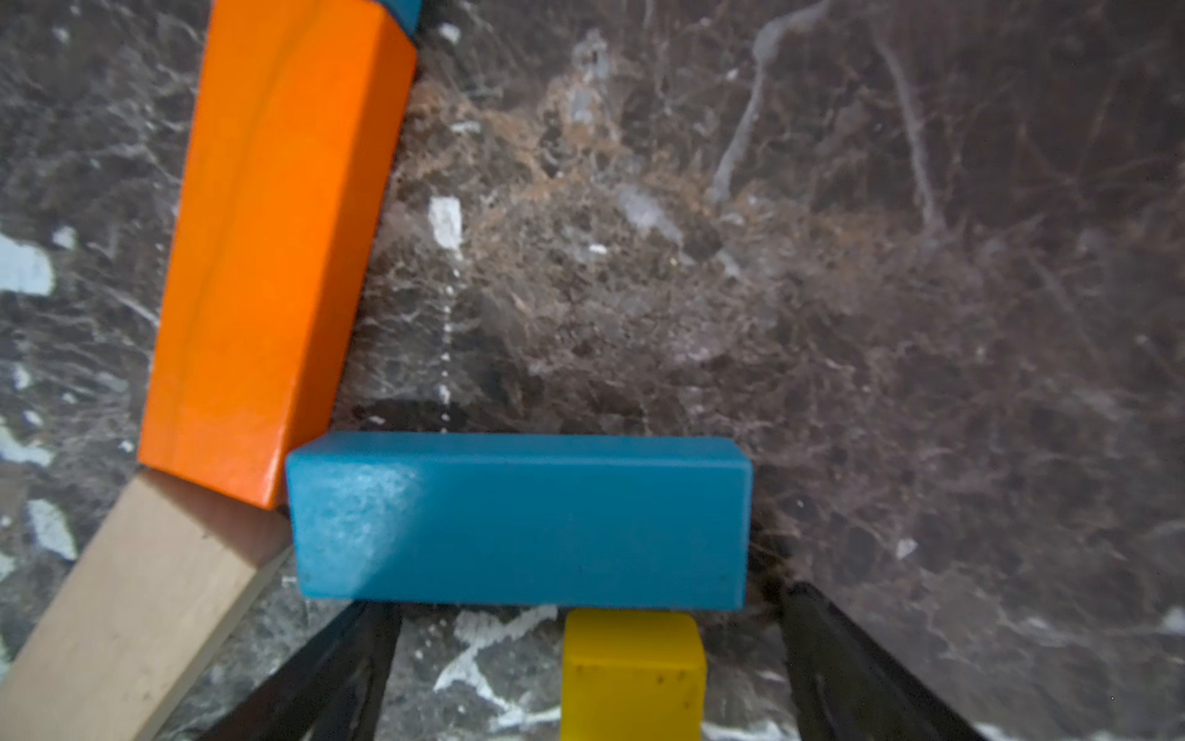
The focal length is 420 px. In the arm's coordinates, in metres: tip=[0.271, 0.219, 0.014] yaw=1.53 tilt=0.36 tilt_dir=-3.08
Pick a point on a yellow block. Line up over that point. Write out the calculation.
Yellow block: at (636, 665)
Where the gripper would land: (590, 608)
Gap right in the picture ≈ 0.010 m
Gap up in the picture ≈ -0.005 m
Picture right, in the arm's axes = (cos(yaw), sin(yaw)) = (cos(1.53), sin(1.53)) = (0.041, 0.999)
Picture up, in the arm's axes = (-sin(yaw), cos(yaw)) = (-0.999, 0.041)
Move = gap right × picture right + gap up × picture up = 0.010 × (0.041, 0.999) + (-0.005) × (-0.999, 0.041) = (0.005, 0.010) m
Target = tip + move = (0.271, 0.219) + (0.005, 0.010) = (0.276, 0.229) m
Distance to move = √(0.005² + 0.010²) = 0.011 m
Already lined up (within 0.02 m)? 0.011 < 0.02, so yes
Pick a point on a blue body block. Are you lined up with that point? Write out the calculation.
Blue body block: at (426, 518)
Where the gripper would land: (590, 608)
Gap right in the picture ≈ -0.030 m
Gap up in the picture ≈ 0.026 m
Picture right, in the arm's axes = (cos(yaw), sin(yaw)) = (cos(1.53), sin(1.53)) = (0.041, 0.999)
Picture up, in the arm's axes = (-sin(yaw), cos(yaw)) = (-0.999, 0.041)
Move = gap right × picture right + gap up × picture up = -0.030 × (0.041, 0.999) + 0.026 × (-0.999, 0.041) = (-0.027, -0.029) m
Target = tip + move = (0.271, 0.219) + (-0.027, -0.029) = (0.244, 0.190) m
Distance to move = √((-0.027)² + (-0.029)²) = 0.040 m
Lined up (within 0.02 m)? 0.040 ≥ 0.02, so no
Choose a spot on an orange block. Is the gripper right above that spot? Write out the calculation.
Orange block: at (310, 65)
Where the gripper would land: (590, 608)
Gap right in the picture ≈ -0.047 m
Gap up in the picture ≈ 0.100 m
Picture right, in the arm's axes = (cos(yaw), sin(yaw)) = (cos(1.53), sin(1.53)) = (0.041, 0.999)
Picture up, in the arm's axes = (-sin(yaw), cos(yaw)) = (-0.999, 0.041)
Move = gap right × picture right + gap up × picture up = -0.047 × (0.041, 0.999) + 0.100 × (-0.999, 0.041) = (-0.102, -0.043) m
Target = tip + move = (0.271, 0.219) + (-0.102, -0.043) = (0.169, 0.176) m
Distance to move = √((-0.102)² + (-0.043)²) = 0.111 m
Lined up (within 0.02 m)? 0.111 ≥ 0.02, so no
